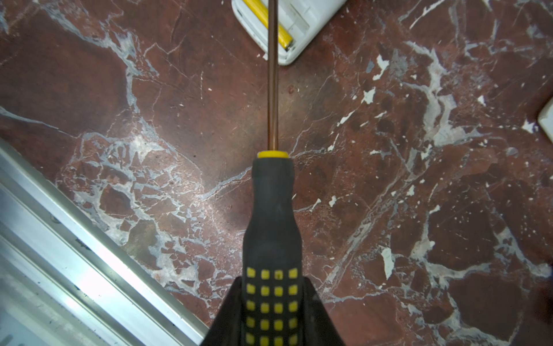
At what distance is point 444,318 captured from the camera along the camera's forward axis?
0.600 ft

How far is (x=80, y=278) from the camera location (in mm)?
154

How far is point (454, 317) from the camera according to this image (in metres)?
0.183

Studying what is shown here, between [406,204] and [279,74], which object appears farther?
[406,204]

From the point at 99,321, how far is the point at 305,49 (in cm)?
26.0

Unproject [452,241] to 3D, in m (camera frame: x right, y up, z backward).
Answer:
(0.163, -0.055, -0.173)

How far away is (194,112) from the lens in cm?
14.5

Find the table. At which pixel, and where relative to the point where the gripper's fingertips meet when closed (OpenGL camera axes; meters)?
(389,179), offset (0.100, 0.046, -0.067)

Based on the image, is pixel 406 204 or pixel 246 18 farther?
pixel 406 204

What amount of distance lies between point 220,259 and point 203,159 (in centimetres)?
7.8

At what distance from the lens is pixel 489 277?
0.591ft

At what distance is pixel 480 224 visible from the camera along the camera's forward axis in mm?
172

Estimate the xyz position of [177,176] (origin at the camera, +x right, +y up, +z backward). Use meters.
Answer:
(-0.070, -0.001, -0.150)

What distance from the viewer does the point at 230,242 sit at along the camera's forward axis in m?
0.159

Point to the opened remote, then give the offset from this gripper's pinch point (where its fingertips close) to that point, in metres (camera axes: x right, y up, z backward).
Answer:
[299,26], offset (0.022, 0.145, -0.039)

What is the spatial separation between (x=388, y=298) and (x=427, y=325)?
0.050 m

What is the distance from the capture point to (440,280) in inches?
6.97

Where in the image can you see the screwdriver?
(271, 210)

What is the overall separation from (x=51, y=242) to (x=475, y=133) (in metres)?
0.348
